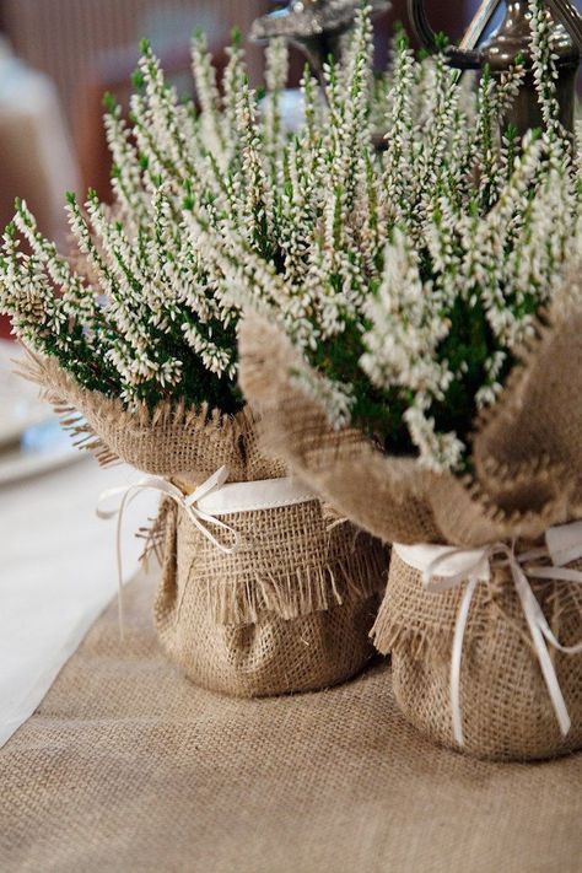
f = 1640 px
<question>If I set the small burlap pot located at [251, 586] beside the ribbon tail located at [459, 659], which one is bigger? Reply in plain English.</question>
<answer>For the small burlap pot located at [251, 586] versus the ribbon tail located at [459, 659], the larger object is the small burlap pot.</answer>
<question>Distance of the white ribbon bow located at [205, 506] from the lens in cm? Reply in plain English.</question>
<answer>The white ribbon bow located at [205, 506] appears at a camera distance of 77.8 centimeters.</answer>
